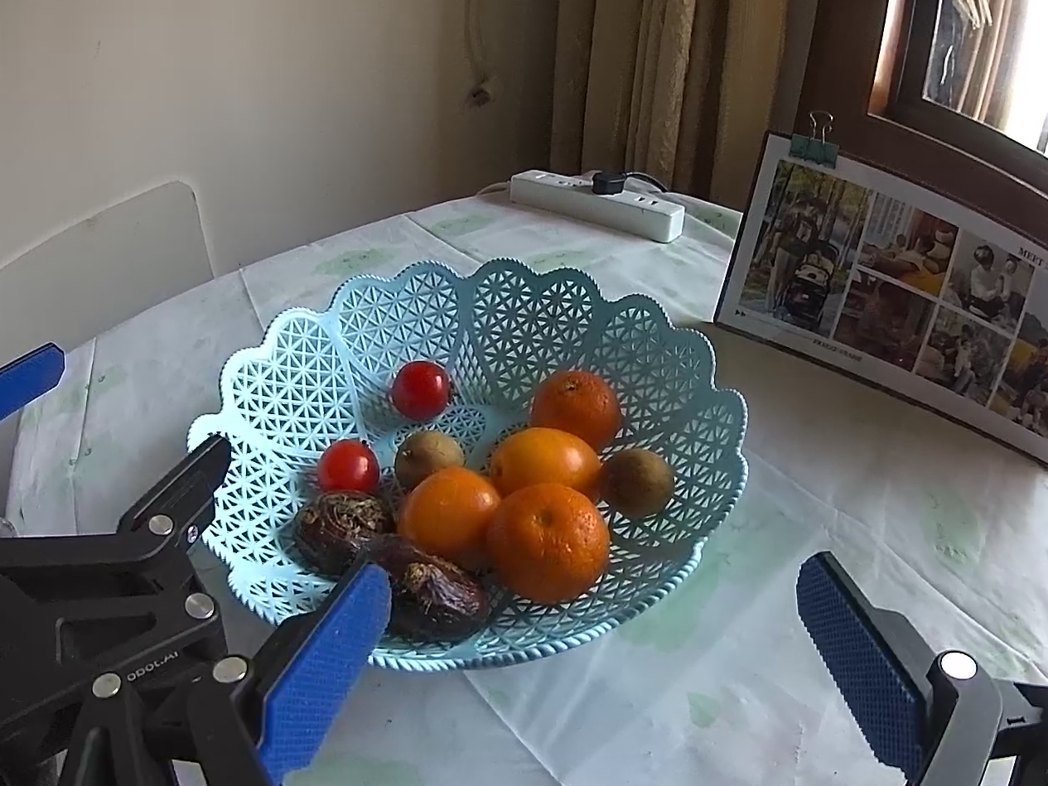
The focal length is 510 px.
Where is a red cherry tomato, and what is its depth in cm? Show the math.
Location: (421, 393)
Endpoints: (411, 419), (431, 361)
Apparent span = sqrt((431 - 411)**2 + (419 - 361)**2) = 61 px
Physical span ~ 2.9 cm
Depth = focal length * physical span / apparent span = 510 * 2.9 / 61 = 24.2 cm
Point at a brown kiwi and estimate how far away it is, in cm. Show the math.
Location: (637, 479)
Endpoints: (604, 463), (668, 500)
Apparent span = sqrt((668 - 604)**2 + (500 - 463)**2) = 74 px
Physical span ~ 2.7 cm
Depth = focal length * physical span / apparent span = 510 * 2.7 / 74 = 18.6 cm
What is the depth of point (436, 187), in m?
0.75
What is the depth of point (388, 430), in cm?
23.5
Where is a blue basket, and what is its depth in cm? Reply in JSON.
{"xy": [504, 325], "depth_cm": 26.7}
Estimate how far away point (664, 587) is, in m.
0.12
